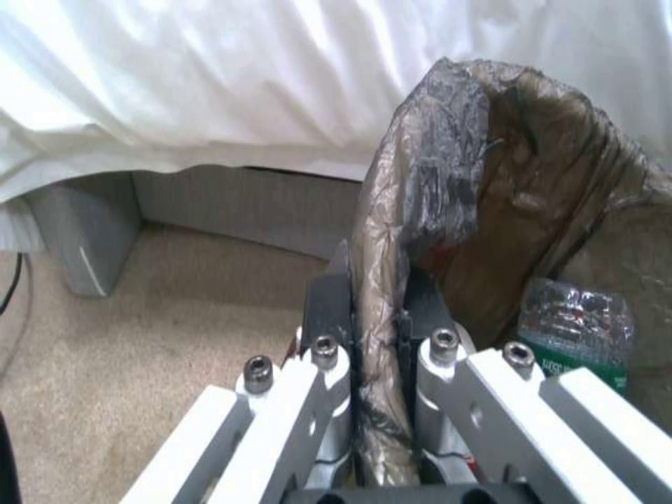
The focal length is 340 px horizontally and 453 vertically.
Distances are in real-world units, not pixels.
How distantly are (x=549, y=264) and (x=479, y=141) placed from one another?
0.093 metres

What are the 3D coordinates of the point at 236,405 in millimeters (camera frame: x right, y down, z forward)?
(-24, 28, 84)

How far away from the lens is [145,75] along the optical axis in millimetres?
429

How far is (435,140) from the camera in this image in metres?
0.131

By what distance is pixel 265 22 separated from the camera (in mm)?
388

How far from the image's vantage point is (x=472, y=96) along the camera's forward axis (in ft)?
0.463

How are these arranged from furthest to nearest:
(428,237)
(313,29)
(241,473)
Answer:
(313,29), (428,237), (241,473)

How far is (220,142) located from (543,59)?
0.400m

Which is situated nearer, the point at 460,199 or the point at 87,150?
the point at 460,199

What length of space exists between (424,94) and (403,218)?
4.4 cm

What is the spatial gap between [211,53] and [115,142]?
0.617ft

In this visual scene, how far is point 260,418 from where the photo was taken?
7.6 centimetres

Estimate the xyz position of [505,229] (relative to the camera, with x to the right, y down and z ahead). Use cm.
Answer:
(9.5, -1.0, 18.8)

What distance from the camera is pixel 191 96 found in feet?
1.430

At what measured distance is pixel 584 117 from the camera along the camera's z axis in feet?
0.506

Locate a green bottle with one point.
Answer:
(577, 337)

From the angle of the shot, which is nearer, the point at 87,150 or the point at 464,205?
the point at 464,205

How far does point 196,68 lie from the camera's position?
1.374 ft
